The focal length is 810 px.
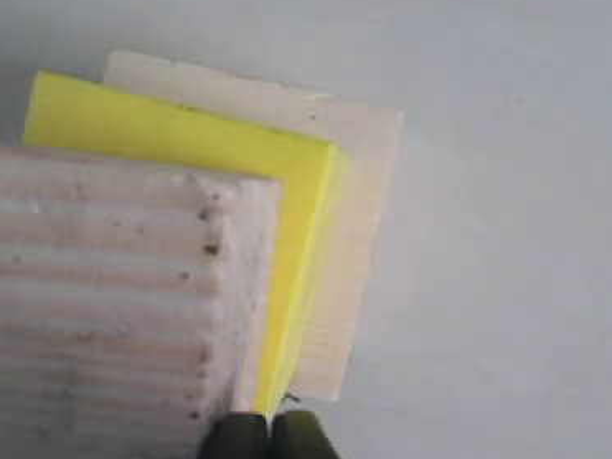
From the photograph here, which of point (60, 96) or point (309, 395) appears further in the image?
point (309, 395)

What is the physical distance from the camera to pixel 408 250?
0.955 ft

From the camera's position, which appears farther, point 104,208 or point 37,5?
point 37,5

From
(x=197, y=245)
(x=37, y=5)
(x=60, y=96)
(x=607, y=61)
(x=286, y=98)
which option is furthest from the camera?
(x=37, y=5)

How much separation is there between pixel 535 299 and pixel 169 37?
161mm

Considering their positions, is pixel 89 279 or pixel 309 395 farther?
pixel 309 395

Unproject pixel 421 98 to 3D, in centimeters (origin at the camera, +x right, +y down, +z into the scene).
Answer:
(4.0, -4.6, 28.8)

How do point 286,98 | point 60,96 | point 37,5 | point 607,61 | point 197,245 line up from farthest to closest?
point 37,5 > point 607,61 > point 286,98 > point 60,96 > point 197,245

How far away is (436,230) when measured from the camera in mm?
290

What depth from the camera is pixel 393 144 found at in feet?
0.689

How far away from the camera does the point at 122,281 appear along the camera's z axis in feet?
0.338

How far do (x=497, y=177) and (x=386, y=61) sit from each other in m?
0.056

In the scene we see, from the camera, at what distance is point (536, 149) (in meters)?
0.285

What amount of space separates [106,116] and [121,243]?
2.41 inches

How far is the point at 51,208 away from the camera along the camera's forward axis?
10.3 centimetres

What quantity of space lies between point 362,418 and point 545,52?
143mm

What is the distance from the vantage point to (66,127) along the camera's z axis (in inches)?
6.21

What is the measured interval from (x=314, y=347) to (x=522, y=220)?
107 millimetres

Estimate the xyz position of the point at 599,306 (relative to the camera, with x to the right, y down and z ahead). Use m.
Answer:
(0.100, 0.026, 0.284)

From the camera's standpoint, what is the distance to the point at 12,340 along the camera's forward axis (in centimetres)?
10.5

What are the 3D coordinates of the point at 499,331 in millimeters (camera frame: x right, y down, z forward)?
(67, 36, 289)

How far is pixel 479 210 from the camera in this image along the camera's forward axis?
0.288m

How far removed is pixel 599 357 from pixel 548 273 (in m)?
0.033
